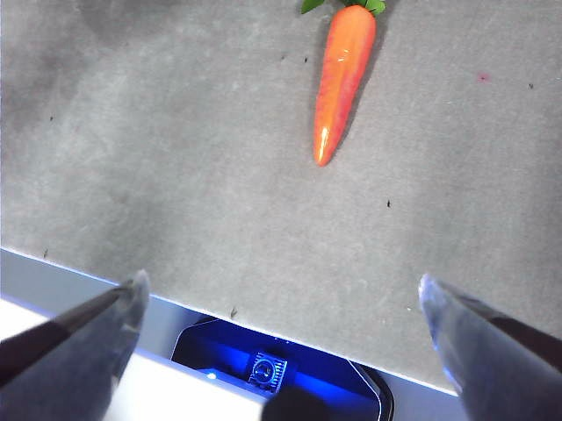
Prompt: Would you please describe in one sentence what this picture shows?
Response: A gripper's blurry fingers reach over a grey surface with a carrot lying on it, and a dark blue recess is visible below the surface's edge.

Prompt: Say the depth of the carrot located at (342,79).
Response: 33.7 centimeters

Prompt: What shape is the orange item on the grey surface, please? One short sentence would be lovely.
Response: It is long and slender, tapering to a rounded tip.

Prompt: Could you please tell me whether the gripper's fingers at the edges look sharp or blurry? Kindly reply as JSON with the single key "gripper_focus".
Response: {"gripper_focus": "blurry"}

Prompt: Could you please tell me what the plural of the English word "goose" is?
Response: Geese

